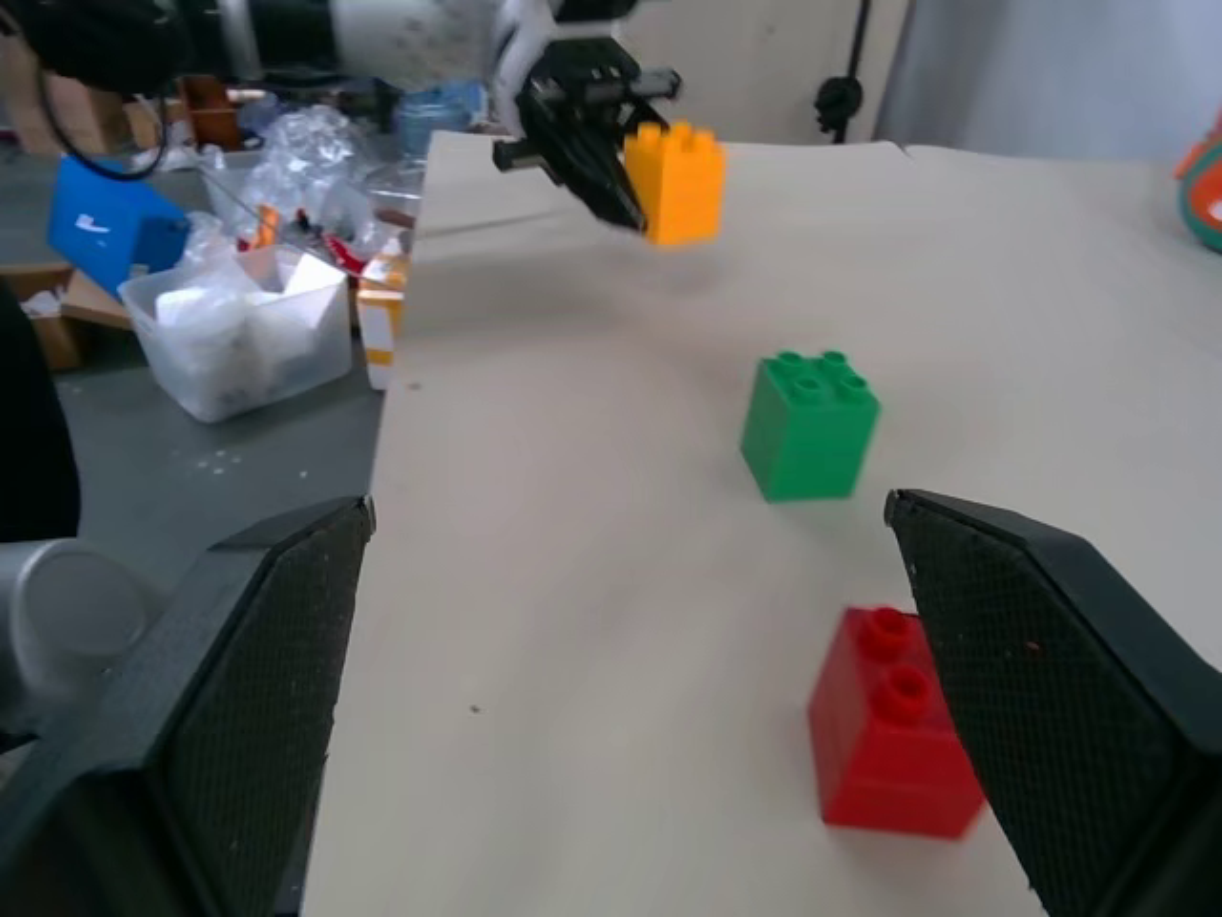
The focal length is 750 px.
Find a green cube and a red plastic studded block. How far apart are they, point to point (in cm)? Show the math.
Green cube: at (812, 415), depth ≈ 24.5 cm
Red plastic studded block: at (884, 696), depth ≈ 14.7 cm
Difference in the image plane ≈ 6.2 cm
Depth difference = 24.5 - 14.7 = 9.8 cm
Total distance = √(difference in the image plane² + depth difference²) = √(6.2² + 9.8²) = 11.6 cm
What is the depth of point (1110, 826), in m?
0.06
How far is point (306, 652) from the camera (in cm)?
7.9
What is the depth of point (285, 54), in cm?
34.1
